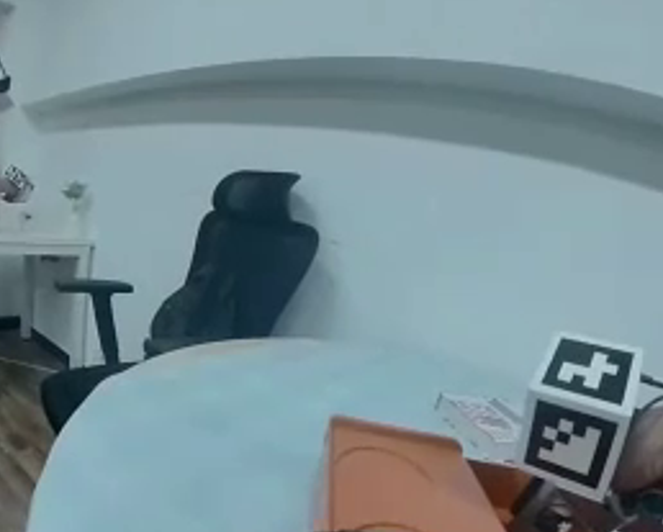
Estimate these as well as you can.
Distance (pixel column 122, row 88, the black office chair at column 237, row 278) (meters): 1.155
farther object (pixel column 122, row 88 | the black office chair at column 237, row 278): pixel column 122, row 88
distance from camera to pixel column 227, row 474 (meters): 0.343
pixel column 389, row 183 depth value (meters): 1.112
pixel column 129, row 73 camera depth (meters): 1.463
